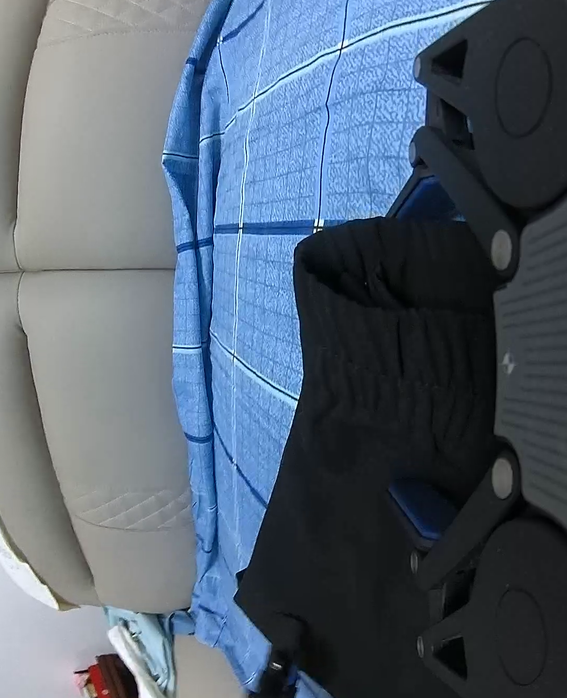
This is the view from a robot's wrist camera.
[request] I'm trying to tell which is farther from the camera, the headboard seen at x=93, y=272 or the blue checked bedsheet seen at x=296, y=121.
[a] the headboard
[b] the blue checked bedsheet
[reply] [a] the headboard
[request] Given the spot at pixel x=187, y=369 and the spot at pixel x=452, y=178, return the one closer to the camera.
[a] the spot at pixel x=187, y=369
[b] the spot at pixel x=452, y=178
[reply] [b] the spot at pixel x=452, y=178
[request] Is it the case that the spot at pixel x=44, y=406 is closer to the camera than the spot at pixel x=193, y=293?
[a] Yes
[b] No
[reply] [b] No
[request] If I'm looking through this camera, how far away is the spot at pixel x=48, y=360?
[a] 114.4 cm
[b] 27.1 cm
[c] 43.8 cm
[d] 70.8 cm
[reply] [c] 43.8 cm
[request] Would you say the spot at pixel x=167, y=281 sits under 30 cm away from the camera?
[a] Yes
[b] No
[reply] [b] No
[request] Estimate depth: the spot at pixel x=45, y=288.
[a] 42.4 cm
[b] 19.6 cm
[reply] [a] 42.4 cm
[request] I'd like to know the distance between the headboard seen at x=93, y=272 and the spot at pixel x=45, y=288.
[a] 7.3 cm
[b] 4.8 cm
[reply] [a] 7.3 cm
